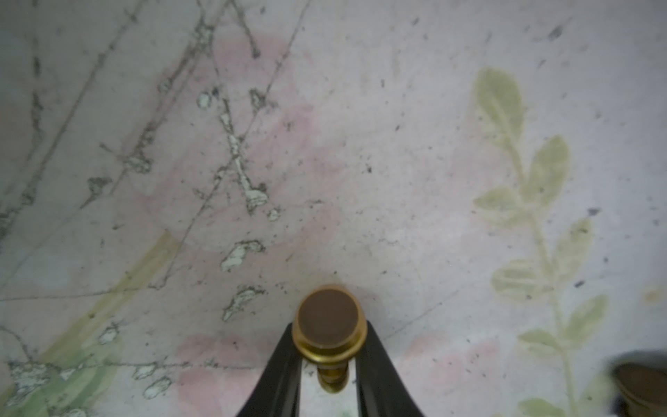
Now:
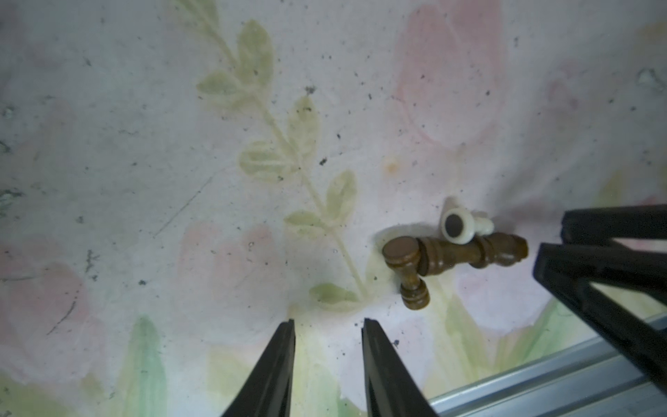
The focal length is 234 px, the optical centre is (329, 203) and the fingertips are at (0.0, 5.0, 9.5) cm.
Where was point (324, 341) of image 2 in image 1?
out of view
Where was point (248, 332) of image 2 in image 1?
out of view
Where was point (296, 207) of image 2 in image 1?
[534, 325]
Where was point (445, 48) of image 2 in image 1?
out of view
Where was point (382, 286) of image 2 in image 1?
[594, 407]
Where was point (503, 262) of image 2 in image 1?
out of view
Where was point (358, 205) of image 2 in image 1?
[599, 329]
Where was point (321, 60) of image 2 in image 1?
[617, 182]
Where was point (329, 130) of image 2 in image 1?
[598, 253]
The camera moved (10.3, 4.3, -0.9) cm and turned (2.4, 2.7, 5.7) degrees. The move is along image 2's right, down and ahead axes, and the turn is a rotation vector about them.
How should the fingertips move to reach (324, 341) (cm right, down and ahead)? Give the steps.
Match in image 1: out of view, so can't triangulate
Depth by eye ≈ 12.6 cm
Right of the camera ≈ -0.3 cm
Down from the camera ≈ 7.0 cm
From the fingertips = (right, down, depth) - fingertips = (-0.3, 7.0, 12.6) - (0.0, 5.0, 9.5) = (-0.3, 2.0, 3.1) cm
Between the fingers? no
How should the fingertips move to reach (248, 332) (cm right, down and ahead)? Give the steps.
Match in image 1: out of view, so can't triangulate
Depth by eye ≈ 12.1 cm
Right of the camera ≈ -4.2 cm
Down from the camera ≈ 6.3 cm
From the fingertips = (right, down, depth) - fingertips = (-4.2, 6.3, 12.1) - (0.0, 5.0, 9.5) = (-4.2, 1.3, 2.6) cm
Between the fingers? no
